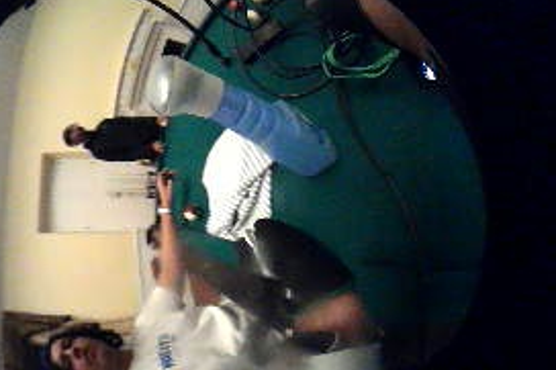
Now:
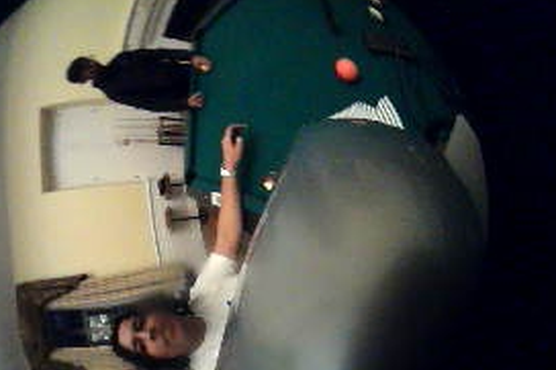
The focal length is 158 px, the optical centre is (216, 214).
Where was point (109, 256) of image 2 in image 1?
[94, 301]
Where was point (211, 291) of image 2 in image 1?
[148, 323]
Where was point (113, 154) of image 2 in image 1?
[106, 204]
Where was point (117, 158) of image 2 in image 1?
[109, 208]
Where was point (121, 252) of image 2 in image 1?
[106, 298]
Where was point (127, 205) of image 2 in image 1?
[115, 253]
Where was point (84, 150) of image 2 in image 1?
[80, 198]
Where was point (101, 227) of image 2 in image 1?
[88, 272]
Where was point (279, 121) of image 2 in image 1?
[197, 160]
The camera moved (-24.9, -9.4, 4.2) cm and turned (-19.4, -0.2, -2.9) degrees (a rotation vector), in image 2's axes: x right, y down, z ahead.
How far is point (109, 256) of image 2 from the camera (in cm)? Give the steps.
In image 1: (94, 301)
Lens distortion: too large to triangulate
Estimated depth ≈ 210.7 cm
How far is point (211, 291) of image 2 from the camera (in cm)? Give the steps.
In image 1: (148, 323)
Lens distortion: too large to triangulate
Estimated depth ≈ 57.0 cm
